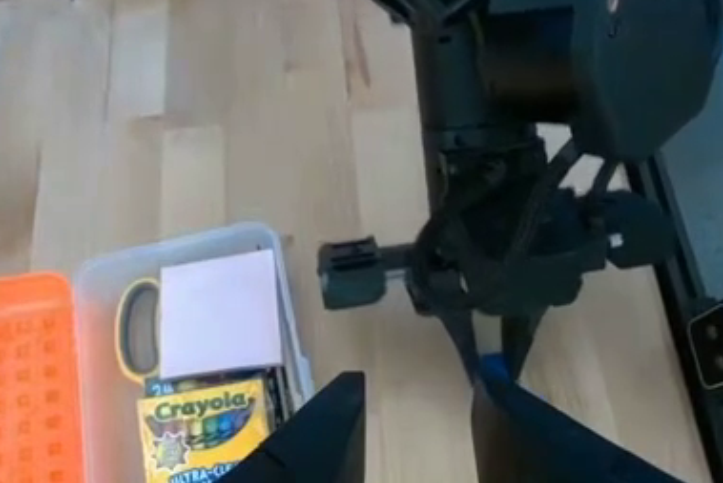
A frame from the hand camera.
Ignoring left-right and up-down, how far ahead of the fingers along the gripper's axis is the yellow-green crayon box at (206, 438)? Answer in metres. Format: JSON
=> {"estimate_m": 0.20}
